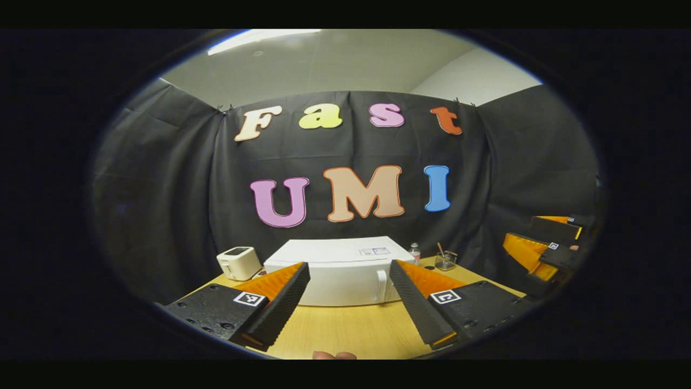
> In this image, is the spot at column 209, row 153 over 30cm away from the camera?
yes
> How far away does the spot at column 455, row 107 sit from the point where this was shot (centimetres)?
75.9
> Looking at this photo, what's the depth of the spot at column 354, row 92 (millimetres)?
760
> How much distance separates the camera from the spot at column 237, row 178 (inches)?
29.2
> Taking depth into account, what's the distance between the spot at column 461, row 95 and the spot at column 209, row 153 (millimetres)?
1593
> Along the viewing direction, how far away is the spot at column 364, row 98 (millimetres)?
761
